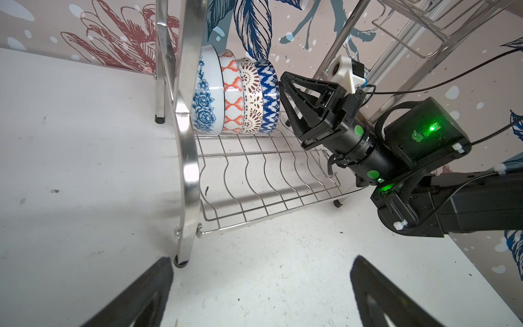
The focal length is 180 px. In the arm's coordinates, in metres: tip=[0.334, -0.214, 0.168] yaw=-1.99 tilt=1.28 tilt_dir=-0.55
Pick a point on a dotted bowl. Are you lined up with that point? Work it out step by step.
Dotted bowl: pixel (252, 96)
Spot straight below the gripper: (200, 313)
Offset right in the picture ~ 0.001 m
Offset up in the picture ~ 0.209 m
Picture right, in the arm's axes = (cos(yaw), sin(yaw)) = (cos(-1.99), sin(-1.99)) = (-0.407, -0.913)
Picture up, in the arm's axes = (-sin(yaw), cos(yaw)) = (0.913, -0.407)
Move = offset right * picture right + offset up * picture up = 0.001 * (-0.407, -0.913) + 0.209 * (0.913, -0.407) = (0.190, -0.086) m
Target = tip + move = (0.334, -0.214) + (0.190, -0.086) = (0.524, -0.300) m
Distance to move = sqrt(0.190**2 + (-0.086)**2) = 0.209 m
Lined up (within 0.02 m)? 0.209 >= 0.02, so no
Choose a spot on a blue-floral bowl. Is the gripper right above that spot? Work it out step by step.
Blue-floral bowl: pixel (206, 93)
Spot straight below the gripper: (200, 313)
Offset right in the picture ~ -0.057 m, after correcting for the viewing angle (in raw pixels, the point is right of the landing spot)
Offset up in the picture ~ 0.178 m
Picture right, in the arm's axes = (cos(yaw), sin(yaw)) = (cos(-1.99), sin(-1.99)) = (-0.407, -0.913)
Picture up, in the arm's axes = (-sin(yaw), cos(yaw)) = (0.913, -0.407)
Move = offset right * picture right + offset up * picture up = -0.057 * (-0.407, -0.913) + 0.178 * (0.913, -0.407) = (0.186, -0.020) m
Target = tip + move = (0.334, -0.214) + (0.186, -0.020) = (0.520, -0.234) m
Distance to move = sqrt(0.186**2 + (-0.020)**2) = 0.187 m
Lined up (within 0.02 m)? 0.187 >= 0.02, so no
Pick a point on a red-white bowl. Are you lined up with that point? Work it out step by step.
Red-white bowl: pixel (233, 96)
Spot straight below the gripper: (200, 313)
Offset right in the picture ~ -0.025 m, after correcting for the viewing angle (in raw pixels, the point is right of the landing spot)
Offset up in the picture ~ 0.193 m
Picture right, in the arm's axes = (cos(yaw), sin(yaw)) = (cos(-1.99), sin(-1.99)) = (-0.407, -0.913)
Picture up, in the arm's axes = (-sin(yaw), cos(yaw)) = (0.913, -0.407)
Move = offset right * picture right + offset up * picture up = -0.025 * (-0.407, -0.913) + 0.193 * (0.913, -0.407) = (0.186, -0.056) m
Target = tip + move = (0.334, -0.214) + (0.186, -0.056) = (0.520, -0.270) m
Distance to move = sqrt(0.186**2 + (-0.056)**2) = 0.194 m
Lined up (within 0.02 m)? 0.194 >= 0.02, so no
